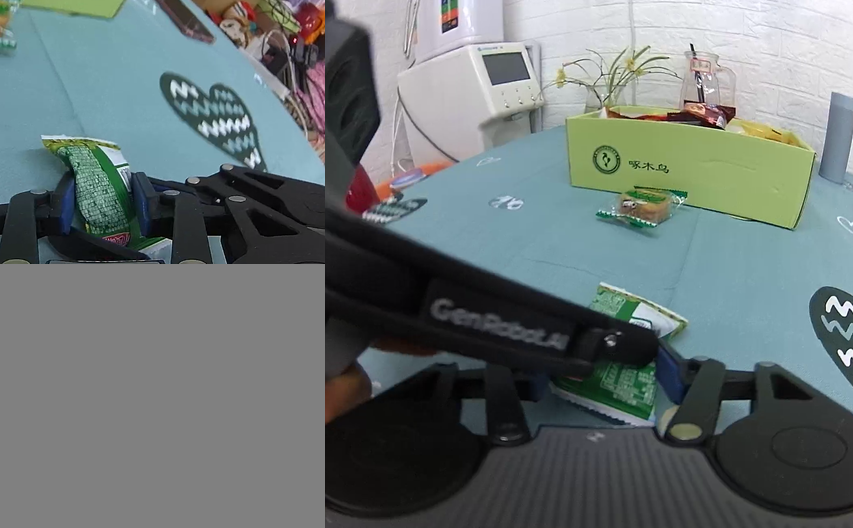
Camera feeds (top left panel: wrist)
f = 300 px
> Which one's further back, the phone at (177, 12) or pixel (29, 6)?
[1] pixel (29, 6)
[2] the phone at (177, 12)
2
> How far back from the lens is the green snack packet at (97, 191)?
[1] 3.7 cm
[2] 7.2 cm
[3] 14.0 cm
3
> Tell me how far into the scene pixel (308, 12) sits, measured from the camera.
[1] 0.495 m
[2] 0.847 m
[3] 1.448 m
3
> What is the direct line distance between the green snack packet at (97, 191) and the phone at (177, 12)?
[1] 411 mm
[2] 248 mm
1
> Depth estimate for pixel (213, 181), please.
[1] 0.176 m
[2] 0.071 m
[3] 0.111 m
1
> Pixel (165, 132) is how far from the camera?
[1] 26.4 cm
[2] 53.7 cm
1
